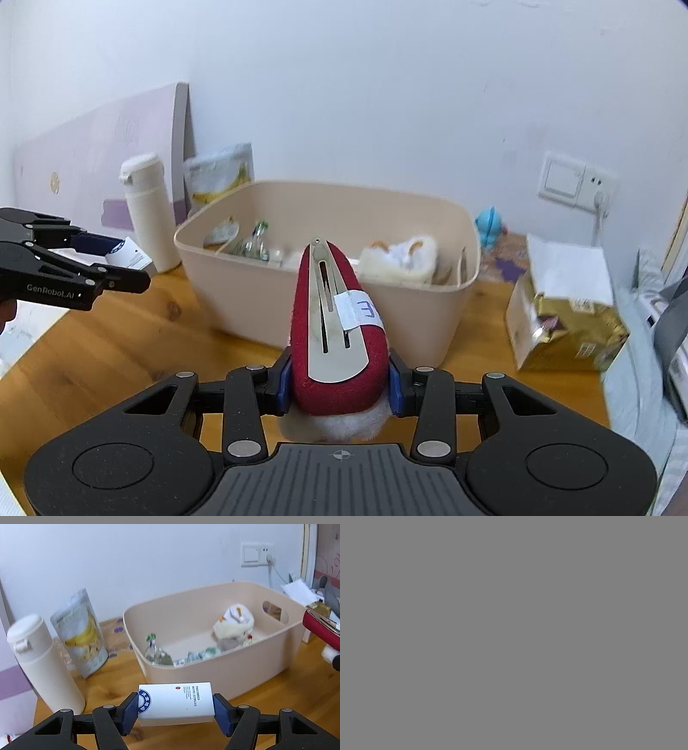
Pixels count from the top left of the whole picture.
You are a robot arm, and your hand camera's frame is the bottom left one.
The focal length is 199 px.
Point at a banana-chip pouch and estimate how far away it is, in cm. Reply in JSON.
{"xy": [81, 635], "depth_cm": 35.9}
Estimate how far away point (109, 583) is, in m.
0.53
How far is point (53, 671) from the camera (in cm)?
24.3
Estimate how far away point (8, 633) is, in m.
0.19
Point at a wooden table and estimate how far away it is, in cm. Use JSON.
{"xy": [310, 702], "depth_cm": 27.5}
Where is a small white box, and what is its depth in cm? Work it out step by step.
Position in the image: (177, 704)
Edges: (175, 683), (176, 724)
Apparent size = √((176 - 175)² + (724 - 683)²) = 41 px
Real size ≈ 3.2 cm
Depth = focal length · real size / apparent size = 199 · 3.2 / 41 = 15.5 cm
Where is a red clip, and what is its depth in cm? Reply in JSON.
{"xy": [336, 633], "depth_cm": 17.3}
